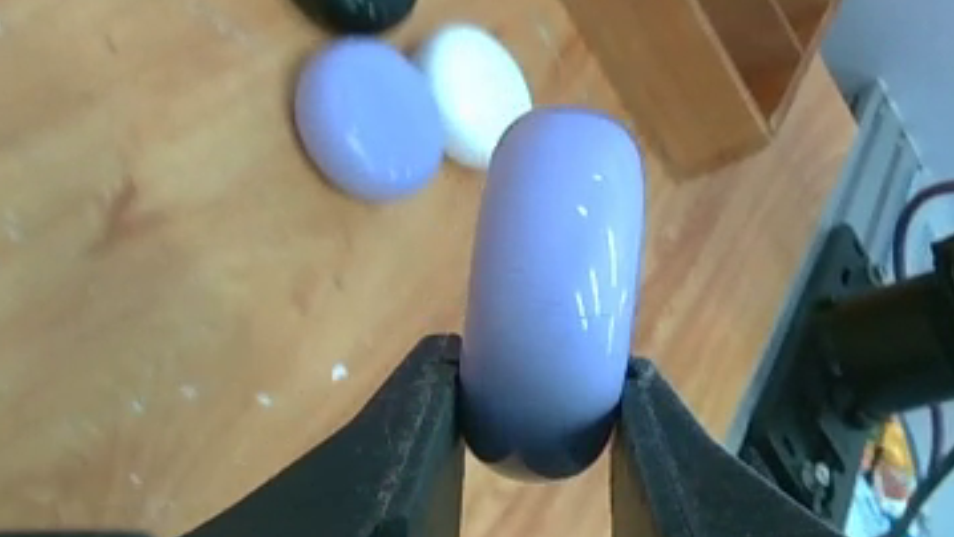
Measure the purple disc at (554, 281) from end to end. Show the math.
Real span ≈ 4.5 cm
Endpoints: (530, 476), (576, 109)
Span in the image = √((576 - 530)² + (476 - 109)²) = 370 px
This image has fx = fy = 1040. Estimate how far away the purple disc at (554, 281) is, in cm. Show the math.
Depth = focal length · real span / span in the image = 1040 · 4.5 / 370 = 12.6 cm
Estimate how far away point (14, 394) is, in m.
0.214
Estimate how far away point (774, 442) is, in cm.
44.3
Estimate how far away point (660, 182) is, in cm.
45.8
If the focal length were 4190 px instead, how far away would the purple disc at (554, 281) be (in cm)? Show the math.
Depth = focal length · real span / span in the image = 4190 · 4.5 / 370 = 51.0 cm
